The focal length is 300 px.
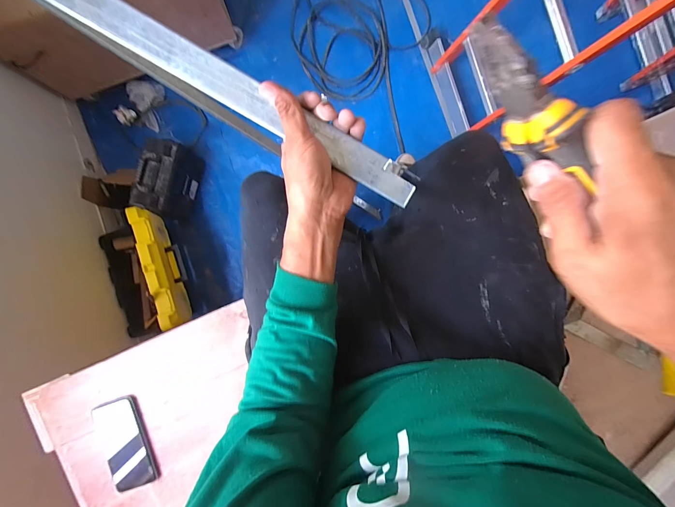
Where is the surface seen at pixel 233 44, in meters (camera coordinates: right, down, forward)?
(-0.396, -0.796, 1.147)

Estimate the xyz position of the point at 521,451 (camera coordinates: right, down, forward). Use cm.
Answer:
(14.3, 15.4, 23.4)

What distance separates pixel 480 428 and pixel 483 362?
90mm

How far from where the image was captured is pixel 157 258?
92.1 cm

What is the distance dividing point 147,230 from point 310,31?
0.976 metres

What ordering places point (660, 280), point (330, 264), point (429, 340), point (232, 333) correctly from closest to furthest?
point (660, 280)
point (330, 264)
point (429, 340)
point (232, 333)

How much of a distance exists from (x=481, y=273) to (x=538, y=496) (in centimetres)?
26.1

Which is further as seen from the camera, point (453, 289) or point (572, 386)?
point (572, 386)

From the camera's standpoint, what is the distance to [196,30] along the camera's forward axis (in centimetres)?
96.6

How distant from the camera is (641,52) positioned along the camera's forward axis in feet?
3.529

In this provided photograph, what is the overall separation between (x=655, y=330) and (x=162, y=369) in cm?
64.3

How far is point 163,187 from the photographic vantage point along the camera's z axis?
1010mm

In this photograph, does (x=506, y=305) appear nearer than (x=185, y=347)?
Yes

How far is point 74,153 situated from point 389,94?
46.70 inches

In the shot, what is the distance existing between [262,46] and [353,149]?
3.778 feet

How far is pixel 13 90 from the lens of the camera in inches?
35.23

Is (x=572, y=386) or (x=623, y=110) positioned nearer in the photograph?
(x=623, y=110)

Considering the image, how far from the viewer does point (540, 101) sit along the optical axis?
178 millimetres

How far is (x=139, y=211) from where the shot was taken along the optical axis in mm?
904

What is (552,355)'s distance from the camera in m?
0.400

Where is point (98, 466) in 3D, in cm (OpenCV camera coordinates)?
(-41.2, 36.8, 51.9)

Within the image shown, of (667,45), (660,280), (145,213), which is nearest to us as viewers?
(660,280)

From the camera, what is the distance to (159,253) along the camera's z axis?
93.6 centimetres
